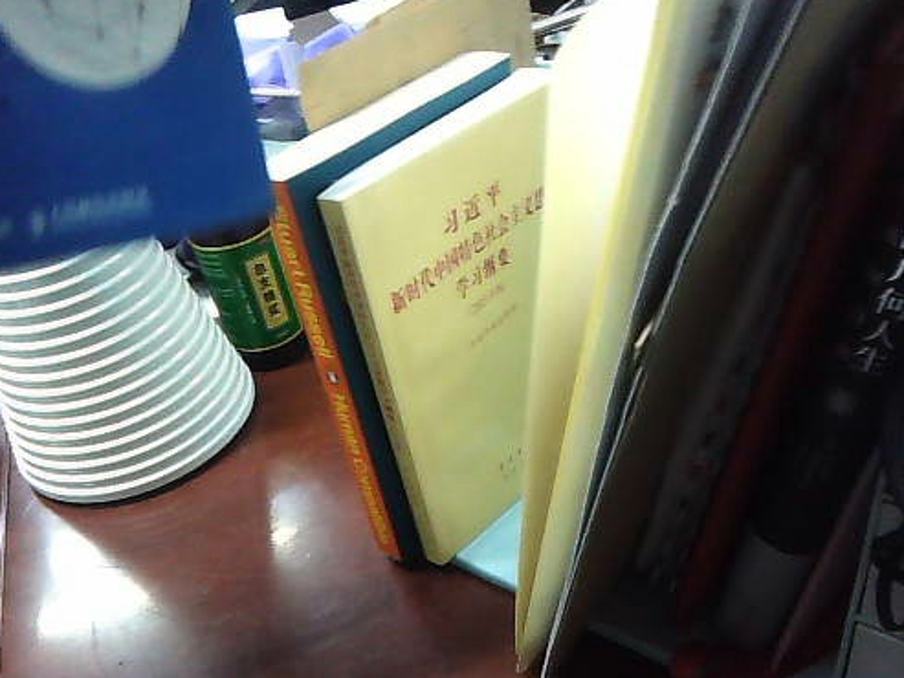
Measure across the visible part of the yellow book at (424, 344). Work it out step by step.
Real span ≈ 19.5 cm
Edges: (416, 525), (434, 123)
Apparent span = √((434 − 416)² + (525 − 123)²) = 402 px
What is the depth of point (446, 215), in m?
0.349
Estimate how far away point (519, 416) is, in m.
0.442
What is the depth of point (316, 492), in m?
0.516
